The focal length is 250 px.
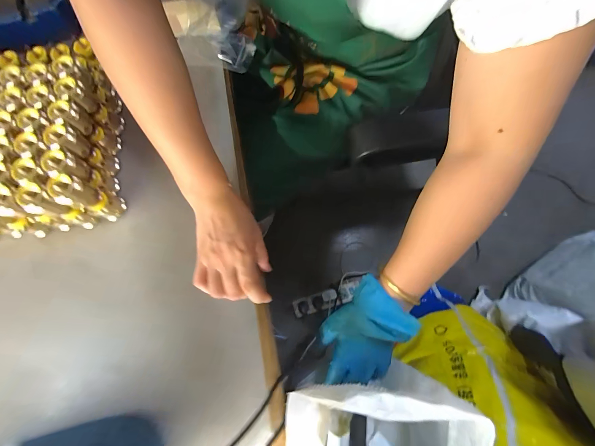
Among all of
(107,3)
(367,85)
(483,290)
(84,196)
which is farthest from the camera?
(483,290)

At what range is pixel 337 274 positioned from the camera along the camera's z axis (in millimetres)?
853

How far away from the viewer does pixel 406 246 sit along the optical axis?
11.34 inches

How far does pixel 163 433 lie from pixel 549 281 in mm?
923

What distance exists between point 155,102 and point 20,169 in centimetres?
17.2

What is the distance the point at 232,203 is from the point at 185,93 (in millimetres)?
122

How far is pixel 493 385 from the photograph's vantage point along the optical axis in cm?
44.6

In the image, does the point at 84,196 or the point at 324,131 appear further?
the point at 324,131

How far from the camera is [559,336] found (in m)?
0.48

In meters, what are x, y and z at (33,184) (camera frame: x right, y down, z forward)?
(-0.284, -0.041, 0.271)

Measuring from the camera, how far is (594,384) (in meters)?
0.36

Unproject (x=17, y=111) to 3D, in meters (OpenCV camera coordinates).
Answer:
(-0.319, -0.127, 0.287)

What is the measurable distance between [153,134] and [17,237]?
0.25m

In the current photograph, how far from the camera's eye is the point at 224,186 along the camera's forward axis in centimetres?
28.5

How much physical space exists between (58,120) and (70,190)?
0.09m

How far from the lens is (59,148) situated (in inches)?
10.89

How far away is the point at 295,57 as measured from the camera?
1.301 ft

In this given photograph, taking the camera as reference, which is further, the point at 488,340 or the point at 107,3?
the point at 488,340

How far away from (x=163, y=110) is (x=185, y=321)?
0.25 metres

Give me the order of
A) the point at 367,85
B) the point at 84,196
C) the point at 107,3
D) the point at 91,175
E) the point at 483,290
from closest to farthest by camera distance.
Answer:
the point at 107,3 < the point at 84,196 < the point at 91,175 < the point at 367,85 < the point at 483,290

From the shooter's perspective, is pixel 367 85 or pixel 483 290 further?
pixel 483 290

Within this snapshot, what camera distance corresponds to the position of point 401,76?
14.99 inches

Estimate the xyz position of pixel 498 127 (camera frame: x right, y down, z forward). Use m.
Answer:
(0.165, -0.078, 0.207)
